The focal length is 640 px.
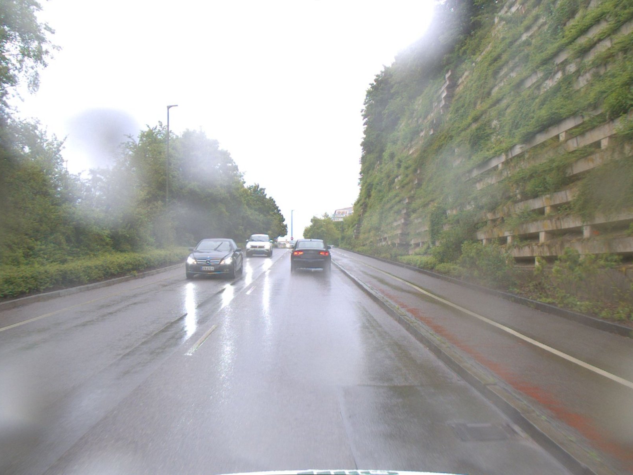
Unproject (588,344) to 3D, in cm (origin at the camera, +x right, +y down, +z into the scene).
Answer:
(354, 133, 832)

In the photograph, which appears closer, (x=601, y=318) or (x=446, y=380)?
(x=446, y=380)

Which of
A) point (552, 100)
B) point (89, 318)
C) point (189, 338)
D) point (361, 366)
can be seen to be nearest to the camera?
point (361, 366)

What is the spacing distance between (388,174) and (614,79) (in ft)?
124

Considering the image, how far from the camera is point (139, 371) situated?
23.0ft

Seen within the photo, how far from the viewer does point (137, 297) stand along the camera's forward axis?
50.3 ft

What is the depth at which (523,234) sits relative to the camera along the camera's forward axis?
17.7 m

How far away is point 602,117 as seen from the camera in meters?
13.8

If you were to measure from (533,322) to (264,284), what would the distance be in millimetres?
10813

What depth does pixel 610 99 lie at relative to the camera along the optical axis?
13.0 meters

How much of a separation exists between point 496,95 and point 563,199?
29.9ft

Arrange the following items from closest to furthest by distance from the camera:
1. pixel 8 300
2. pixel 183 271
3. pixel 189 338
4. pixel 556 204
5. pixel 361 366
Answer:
1. pixel 361 366
2. pixel 189 338
3. pixel 8 300
4. pixel 556 204
5. pixel 183 271

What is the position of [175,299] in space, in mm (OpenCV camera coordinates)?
(-3320, 1386, 14990)

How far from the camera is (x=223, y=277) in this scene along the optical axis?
23142 mm

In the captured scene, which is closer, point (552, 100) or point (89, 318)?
point (89, 318)

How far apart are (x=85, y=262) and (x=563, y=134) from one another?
44.6ft

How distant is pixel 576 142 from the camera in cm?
1489

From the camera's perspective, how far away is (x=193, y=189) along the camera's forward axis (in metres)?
42.5

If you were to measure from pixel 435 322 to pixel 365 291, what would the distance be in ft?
24.9

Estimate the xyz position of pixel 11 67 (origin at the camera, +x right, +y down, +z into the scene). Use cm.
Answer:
(-725, -384, 1516)

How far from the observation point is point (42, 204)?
60.1 feet

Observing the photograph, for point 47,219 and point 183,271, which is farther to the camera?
point 183,271

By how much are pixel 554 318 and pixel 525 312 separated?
2.79 ft
